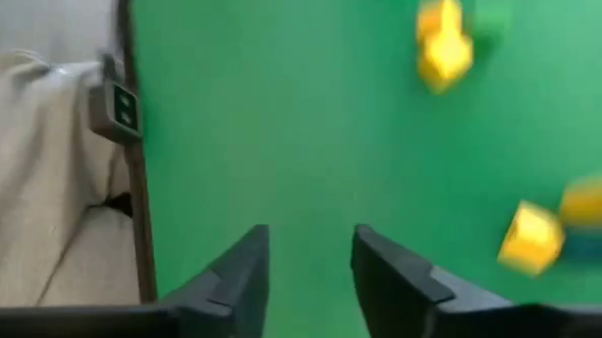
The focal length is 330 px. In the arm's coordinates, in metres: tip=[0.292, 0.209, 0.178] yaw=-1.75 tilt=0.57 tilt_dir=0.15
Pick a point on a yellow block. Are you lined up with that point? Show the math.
Yellow block: at (580, 210)
Going straight down, the gripper lands at: (337, 239)
Gap right in the picture: about 0.180 m
Gap up in the picture: about 0.020 m
Picture right, in the arm's axes = (cos(yaw), sin(yaw)) = (cos(-1.75), sin(-1.75)) = (-0.178, -0.984)
Picture up, in the arm's axes = (-sin(yaw), cos(yaw)) = (0.984, -0.178)
Move = gap right * picture right + gap up * picture up = 0.180 * (-0.178, -0.984) + 0.020 * (0.984, -0.178) = (-0.012, -0.181) m
Goal = tip + move = (0.292, 0.209) + (-0.012, -0.181) = (0.280, 0.028) m
Length of the move = sqrt((-0.012)^2 + (-0.181)^2) = 0.181 m
Lined up (within 0.02 m)? 0.181 >= 0.02, so no
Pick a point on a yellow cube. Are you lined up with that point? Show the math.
Yellow cube: at (533, 242)
Going straight down, the gripper lands at: (337, 239)
Gap right in the picture: about 0.146 m
Gap up in the picture: about -0.003 m
Picture right, in the arm's axes = (cos(yaw), sin(yaw)) = (cos(-1.75), sin(-1.75)) = (-0.178, -0.984)
Picture up, in the arm's axes = (-sin(yaw), cos(yaw)) = (0.984, -0.178)
Move = gap right * picture right + gap up * picture up = 0.146 * (-0.178, -0.984) + (-0.003) * (0.984, -0.178) = (-0.029, -0.143) m
Goal = tip + move = (0.292, 0.209) + (-0.029, -0.143) = (0.263, 0.066) m
Length of the move = sqrt((-0.029)^2 + (-0.143)^2) = 0.146 m
Lined up (within 0.02 m)? 0.146 >= 0.02, so no
